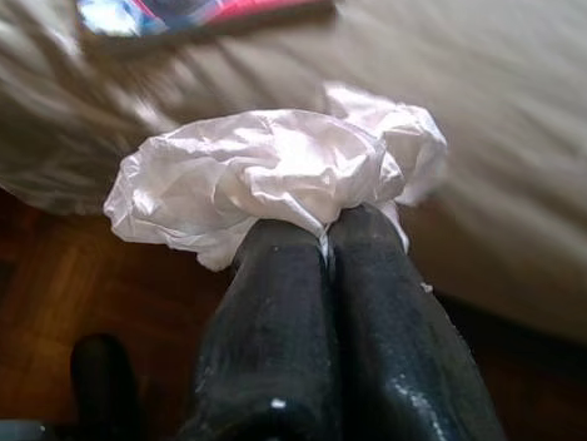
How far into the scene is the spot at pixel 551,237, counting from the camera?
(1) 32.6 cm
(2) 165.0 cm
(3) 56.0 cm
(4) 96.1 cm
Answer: (1)
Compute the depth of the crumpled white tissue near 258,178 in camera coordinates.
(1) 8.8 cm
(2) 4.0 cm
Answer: (1)
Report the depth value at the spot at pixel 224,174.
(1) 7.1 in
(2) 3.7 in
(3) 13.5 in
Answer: (2)
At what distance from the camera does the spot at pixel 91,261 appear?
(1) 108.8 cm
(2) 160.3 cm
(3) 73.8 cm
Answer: (3)
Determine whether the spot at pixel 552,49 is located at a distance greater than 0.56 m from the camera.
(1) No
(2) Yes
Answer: (1)
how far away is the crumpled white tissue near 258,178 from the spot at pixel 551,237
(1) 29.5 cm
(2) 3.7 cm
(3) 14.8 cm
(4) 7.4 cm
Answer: (1)
